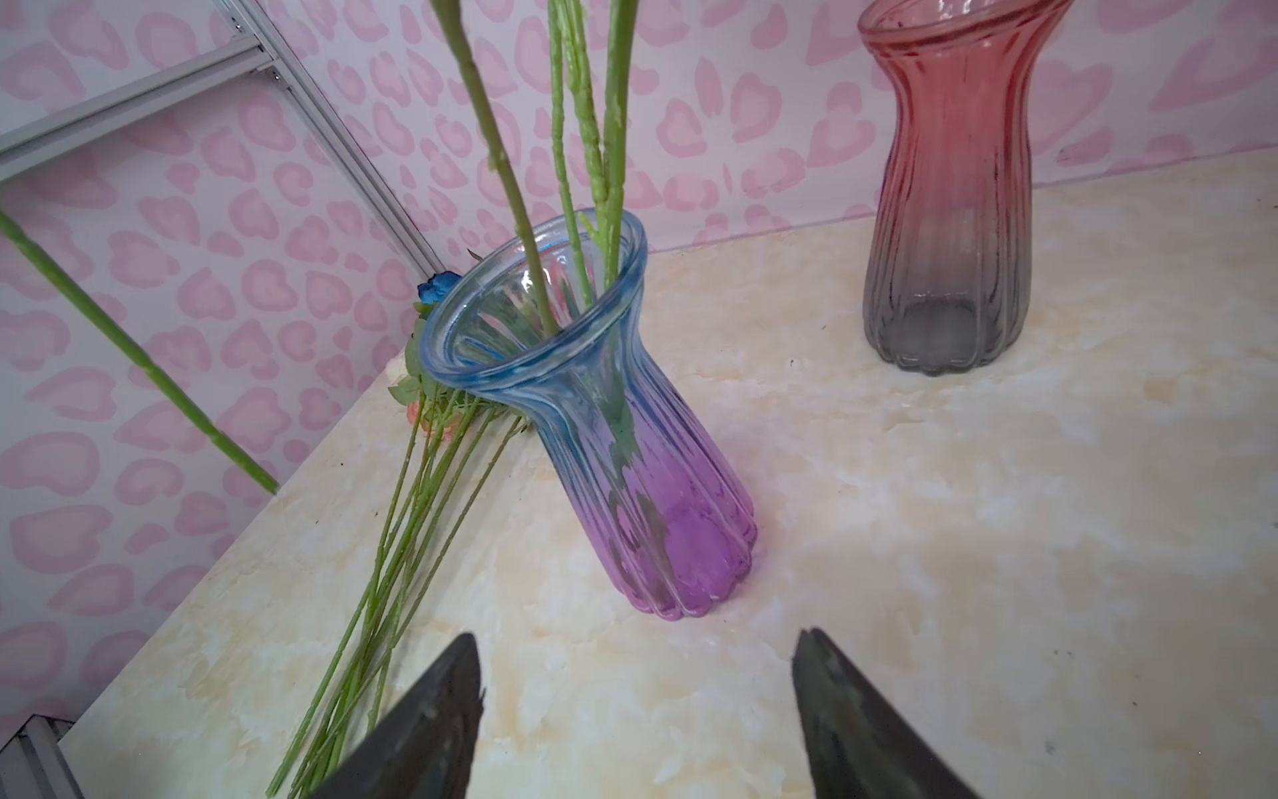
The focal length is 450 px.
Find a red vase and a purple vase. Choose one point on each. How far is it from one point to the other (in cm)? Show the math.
Red vase: pixel (956, 51), depth: about 20.6 cm
Purple vase: pixel (659, 497), depth: about 22.2 cm
Difference across the image: about 23.9 cm
Depth difference = 22.2 - 20.6 = 1.6 cm
Straight-line distance = sqrt(difference across the image^2 + depth difference^2) = sqrt(23.9^2 + 1.6^2) = 24.0 cm
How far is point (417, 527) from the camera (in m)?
0.420
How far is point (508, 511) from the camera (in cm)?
41.5
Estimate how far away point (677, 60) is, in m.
0.493
